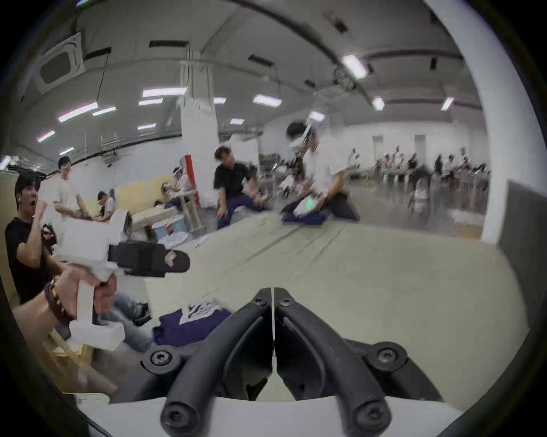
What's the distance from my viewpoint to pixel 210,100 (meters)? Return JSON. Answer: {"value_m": 3.738}
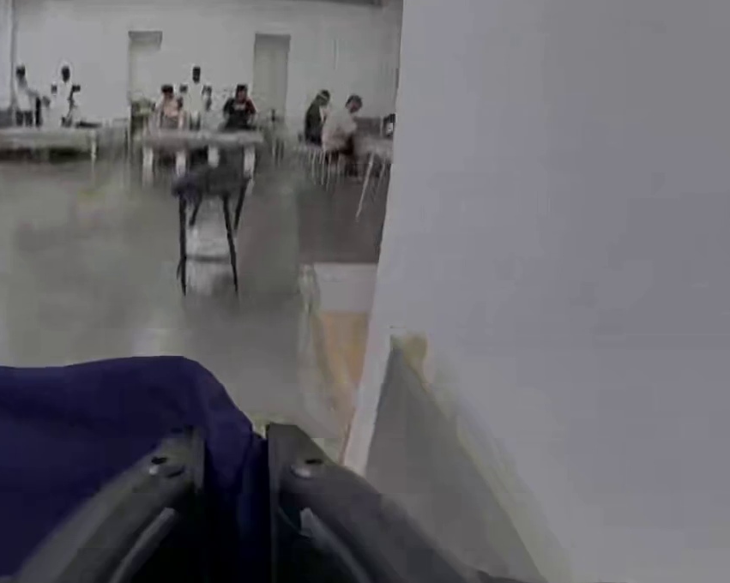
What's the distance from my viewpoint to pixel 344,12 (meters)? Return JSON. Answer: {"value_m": 6.606}
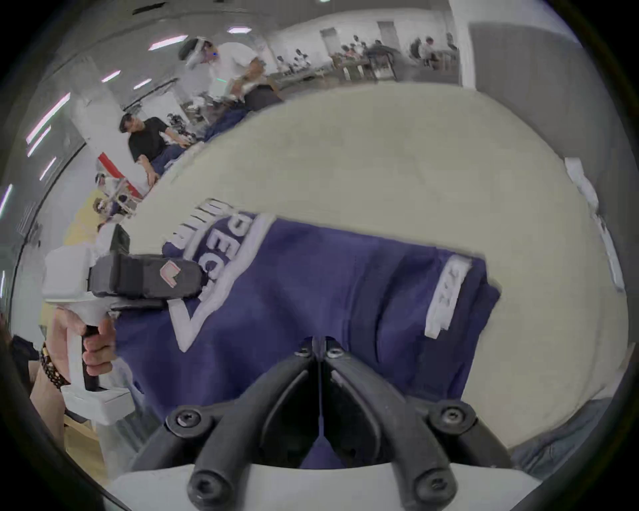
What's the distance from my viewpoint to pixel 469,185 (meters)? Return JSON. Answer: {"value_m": 0.191}
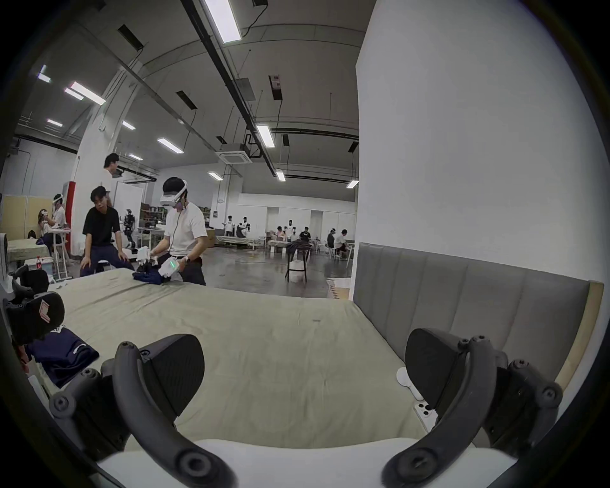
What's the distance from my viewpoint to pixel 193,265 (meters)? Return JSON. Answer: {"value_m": 1.270}
